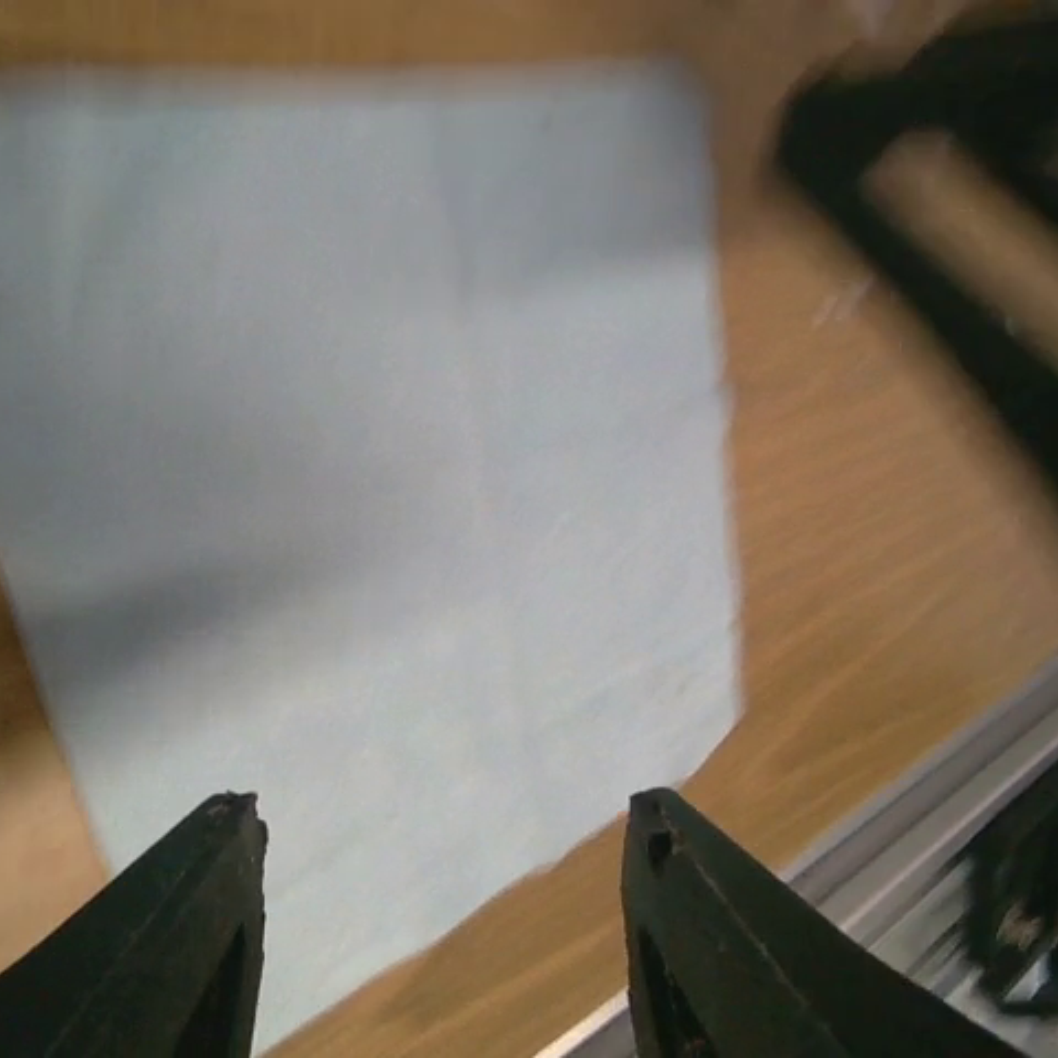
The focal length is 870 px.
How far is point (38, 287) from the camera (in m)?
0.102
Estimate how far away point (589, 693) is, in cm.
17.0
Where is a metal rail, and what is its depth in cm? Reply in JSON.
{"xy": [970, 728], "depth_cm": 28.7}
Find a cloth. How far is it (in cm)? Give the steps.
Pixel: (331, 439)
Endpoints: (301, 77), (356, 988)
Size in the image = √((356 − 301)² + (988 − 77)²) = 913 px
Physical size ≈ 14.4 cm
Depth = focal length × physical size / size in the image = 870 × 14.4 / 913 = 13.7 cm
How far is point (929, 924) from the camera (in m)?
0.288
